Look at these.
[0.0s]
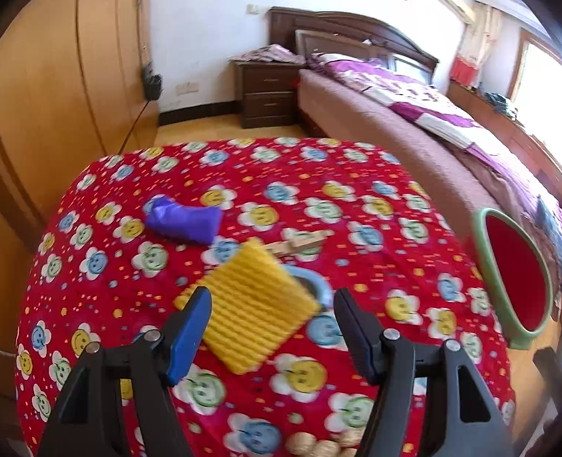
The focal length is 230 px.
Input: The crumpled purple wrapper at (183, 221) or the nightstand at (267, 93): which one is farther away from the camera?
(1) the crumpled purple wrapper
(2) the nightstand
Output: 2
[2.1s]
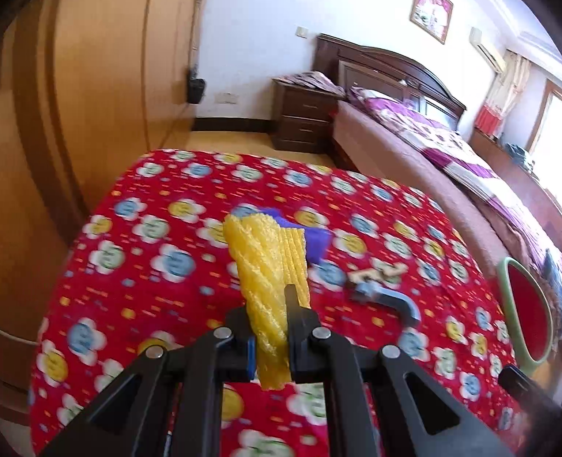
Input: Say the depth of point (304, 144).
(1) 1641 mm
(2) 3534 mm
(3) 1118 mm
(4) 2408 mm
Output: 1
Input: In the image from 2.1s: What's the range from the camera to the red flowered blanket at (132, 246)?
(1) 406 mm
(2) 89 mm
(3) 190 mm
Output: 3
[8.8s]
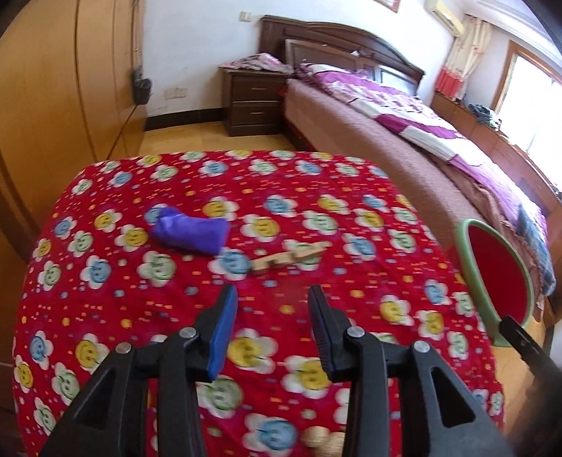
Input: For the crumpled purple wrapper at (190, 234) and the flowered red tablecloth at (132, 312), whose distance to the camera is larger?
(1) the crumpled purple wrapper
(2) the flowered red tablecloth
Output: 1
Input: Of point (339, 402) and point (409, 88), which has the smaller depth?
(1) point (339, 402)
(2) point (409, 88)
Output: 1
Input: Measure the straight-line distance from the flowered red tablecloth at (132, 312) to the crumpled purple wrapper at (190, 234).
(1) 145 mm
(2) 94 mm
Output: 2
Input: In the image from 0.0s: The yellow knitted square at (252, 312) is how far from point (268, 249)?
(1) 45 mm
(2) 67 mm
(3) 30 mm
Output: 2
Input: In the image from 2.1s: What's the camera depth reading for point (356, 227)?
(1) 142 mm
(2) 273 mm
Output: 2
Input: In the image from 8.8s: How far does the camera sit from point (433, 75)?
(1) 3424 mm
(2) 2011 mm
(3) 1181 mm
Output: 2
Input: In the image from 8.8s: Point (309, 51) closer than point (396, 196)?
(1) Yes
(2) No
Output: 2
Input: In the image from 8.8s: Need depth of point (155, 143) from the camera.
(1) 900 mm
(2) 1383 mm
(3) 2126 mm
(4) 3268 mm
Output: 2
